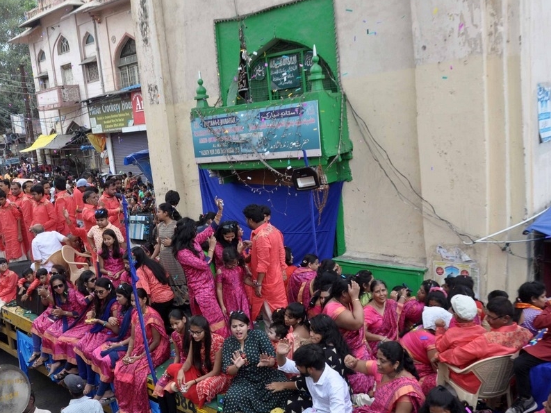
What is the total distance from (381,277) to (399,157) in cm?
173

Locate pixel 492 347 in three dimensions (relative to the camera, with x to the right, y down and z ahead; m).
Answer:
(1.47, 0.96, 3.64)

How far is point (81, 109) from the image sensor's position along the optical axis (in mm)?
24127

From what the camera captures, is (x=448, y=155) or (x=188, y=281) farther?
(x=448, y=155)

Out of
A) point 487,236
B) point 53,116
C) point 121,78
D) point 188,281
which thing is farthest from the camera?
point 53,116

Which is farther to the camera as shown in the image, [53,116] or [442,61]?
[53,116]

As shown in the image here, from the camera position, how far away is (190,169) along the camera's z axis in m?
10.1

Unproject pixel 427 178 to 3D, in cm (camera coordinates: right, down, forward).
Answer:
(196, -37, 691)

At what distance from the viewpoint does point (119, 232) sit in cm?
680

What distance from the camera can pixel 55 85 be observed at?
81.8 feet

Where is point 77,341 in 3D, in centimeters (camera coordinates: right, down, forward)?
(-234, 159, 605)

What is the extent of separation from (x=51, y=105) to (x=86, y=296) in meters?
20.5

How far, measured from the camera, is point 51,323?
21.7ft

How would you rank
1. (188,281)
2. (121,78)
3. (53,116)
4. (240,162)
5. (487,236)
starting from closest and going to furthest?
(188,281) < (487,236) < (240,162) < (121,78) < (53,116)

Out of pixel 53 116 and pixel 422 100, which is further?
pixel 53 116

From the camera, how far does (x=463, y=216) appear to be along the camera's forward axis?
665cm

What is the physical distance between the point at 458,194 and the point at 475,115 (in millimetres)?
968

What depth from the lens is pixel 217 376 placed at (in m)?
4.65

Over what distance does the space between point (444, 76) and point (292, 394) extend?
14.1 ft

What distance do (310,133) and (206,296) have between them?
291 cm

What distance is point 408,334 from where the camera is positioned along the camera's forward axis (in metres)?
4.39

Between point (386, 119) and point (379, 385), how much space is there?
4528 mm

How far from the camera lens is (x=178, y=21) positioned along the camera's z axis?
32.2 feet
